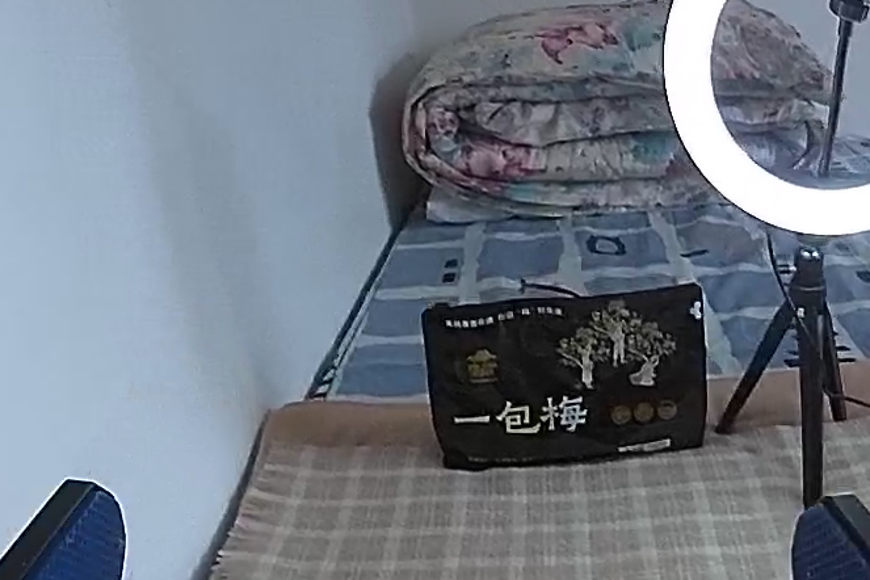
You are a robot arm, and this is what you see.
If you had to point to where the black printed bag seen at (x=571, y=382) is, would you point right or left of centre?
right
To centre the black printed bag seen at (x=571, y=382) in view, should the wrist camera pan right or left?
right
